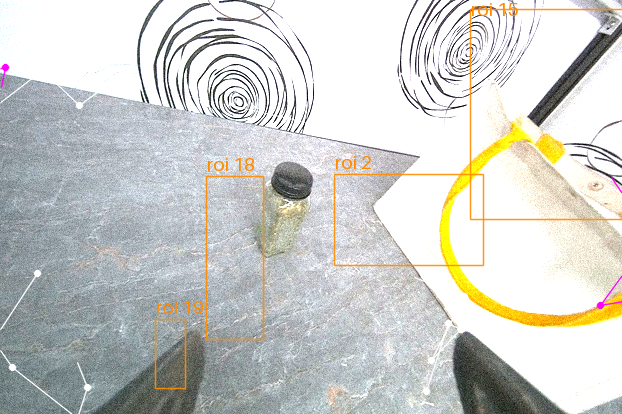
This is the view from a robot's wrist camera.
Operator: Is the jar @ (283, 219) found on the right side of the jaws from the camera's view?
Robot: Nope
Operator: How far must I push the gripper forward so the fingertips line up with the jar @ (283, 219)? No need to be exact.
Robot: Around 17 cm
